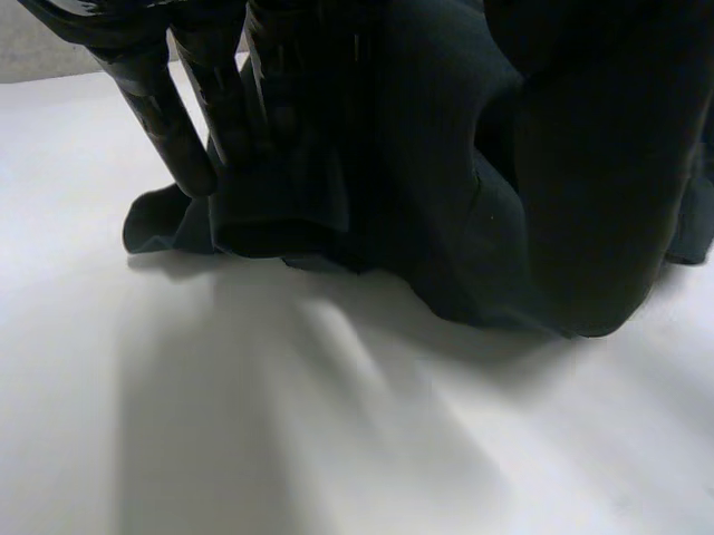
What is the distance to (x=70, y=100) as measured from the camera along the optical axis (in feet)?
1.84

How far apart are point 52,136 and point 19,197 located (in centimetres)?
12.5

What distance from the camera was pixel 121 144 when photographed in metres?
0.49

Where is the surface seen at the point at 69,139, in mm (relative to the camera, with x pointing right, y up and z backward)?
(-327, 149, -492)

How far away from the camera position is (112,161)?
46.2 centimetres

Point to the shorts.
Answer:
(470, 167)

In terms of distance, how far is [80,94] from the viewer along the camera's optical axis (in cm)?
57.8

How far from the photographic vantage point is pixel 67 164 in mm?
453

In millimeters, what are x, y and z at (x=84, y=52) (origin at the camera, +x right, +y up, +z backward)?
(-389, 311, -616)

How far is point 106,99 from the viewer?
56.8 centimetres

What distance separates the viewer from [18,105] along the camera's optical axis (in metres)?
0.55

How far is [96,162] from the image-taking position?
1.505 ft
